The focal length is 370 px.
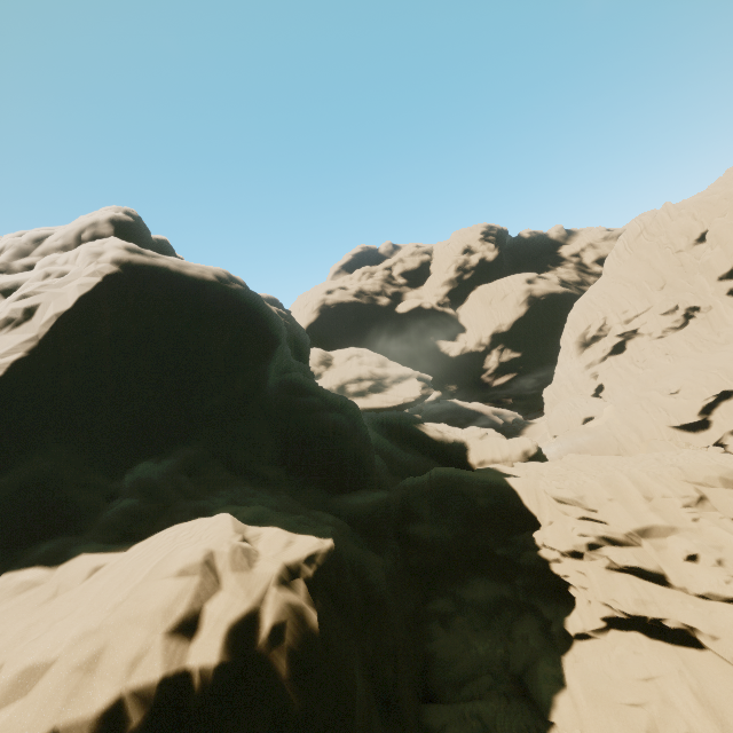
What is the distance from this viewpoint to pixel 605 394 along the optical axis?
63562 mm

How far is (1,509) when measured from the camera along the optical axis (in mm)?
10938

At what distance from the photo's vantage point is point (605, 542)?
1241 centimetres

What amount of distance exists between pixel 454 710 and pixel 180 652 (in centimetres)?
835

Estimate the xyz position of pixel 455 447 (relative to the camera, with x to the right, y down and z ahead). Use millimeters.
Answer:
(9044, 8227, 37344)

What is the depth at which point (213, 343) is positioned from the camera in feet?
67.9

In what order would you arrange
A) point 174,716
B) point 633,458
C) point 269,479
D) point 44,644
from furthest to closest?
1. point 633,458
2. point 269,479
3. point 44,644
4. point 174,716

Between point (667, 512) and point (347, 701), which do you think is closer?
point (347, 701)

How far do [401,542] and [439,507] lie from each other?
2.71 meters

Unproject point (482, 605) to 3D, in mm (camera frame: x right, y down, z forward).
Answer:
(4421, 9081, 13938)

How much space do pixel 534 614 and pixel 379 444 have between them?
17626 mm

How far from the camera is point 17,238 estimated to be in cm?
2967

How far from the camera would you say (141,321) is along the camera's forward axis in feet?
63.6

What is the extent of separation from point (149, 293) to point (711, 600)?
2651 centimetres

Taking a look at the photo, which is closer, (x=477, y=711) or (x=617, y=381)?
(x=477, y=711)

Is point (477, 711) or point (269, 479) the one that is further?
point (269, 479)

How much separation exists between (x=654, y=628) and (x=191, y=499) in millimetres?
15517

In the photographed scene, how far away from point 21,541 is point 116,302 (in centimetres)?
1216

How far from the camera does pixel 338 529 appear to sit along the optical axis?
1455cm

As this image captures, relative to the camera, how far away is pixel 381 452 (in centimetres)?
2895

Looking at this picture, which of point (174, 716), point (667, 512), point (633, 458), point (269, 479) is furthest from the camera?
point (633, 458)

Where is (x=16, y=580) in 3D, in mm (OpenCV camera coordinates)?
(-8816, 5382, 9234)

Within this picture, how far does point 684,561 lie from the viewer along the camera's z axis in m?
11.4
